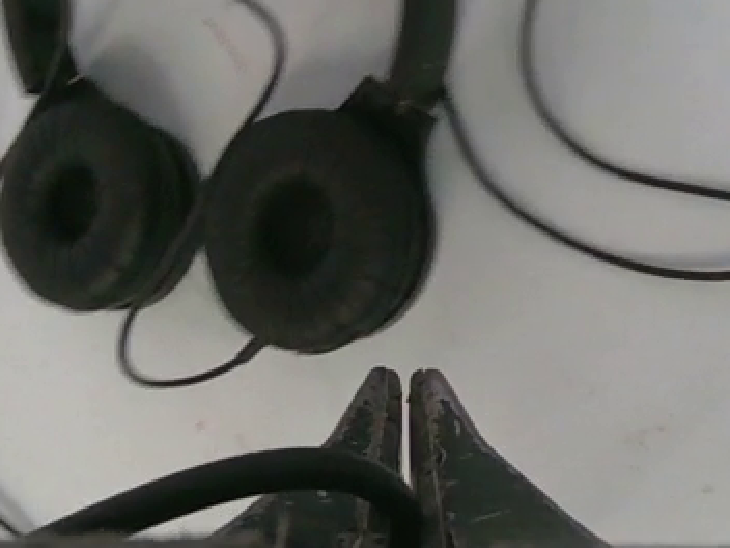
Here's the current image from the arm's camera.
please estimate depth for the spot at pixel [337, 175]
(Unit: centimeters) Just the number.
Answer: 24.7
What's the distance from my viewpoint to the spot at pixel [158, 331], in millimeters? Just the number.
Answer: 313
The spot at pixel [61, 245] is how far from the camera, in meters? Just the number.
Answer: 0.297
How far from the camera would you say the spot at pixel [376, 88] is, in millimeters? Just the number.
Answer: 254
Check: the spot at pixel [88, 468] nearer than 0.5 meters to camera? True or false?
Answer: true
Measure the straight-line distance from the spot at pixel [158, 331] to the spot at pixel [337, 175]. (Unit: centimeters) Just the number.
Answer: 10.3
